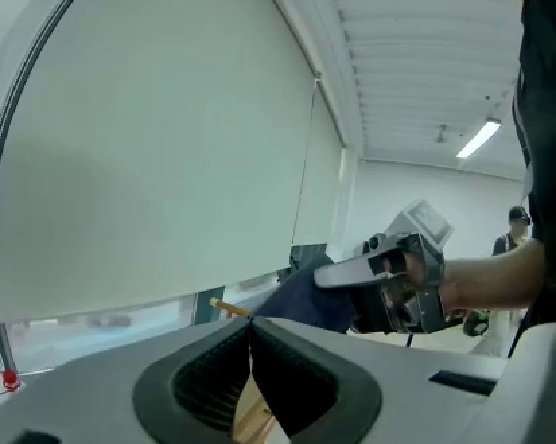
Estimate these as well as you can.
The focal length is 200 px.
Looking at this photo, what's the depth of the spot at 105,203? Tell me briefly.
The spot at 105,203 is at a depth of 0.45m.
How much distance separates the camera from the spot at 143,226? Answer in a sentence.
In this image, the depth of the spot at 143,226 is roughly 0.56m.
Would you say the spot at 331,228 sits under 1m away from the camera?
No.
Is the spot at 388,102 more in the foreground than the spot at 267,283?
No.
Camera distance of the spot at 306,152? Answer in a sentence.
Relative to the camera, the spot at 306,152 sits at a depth of 1.92m.
Tell me the distance between the camera and the spot at 286,112. Answer in a sentence.
The camera's distance to the spot at 286,112 comes out to 1.43m.
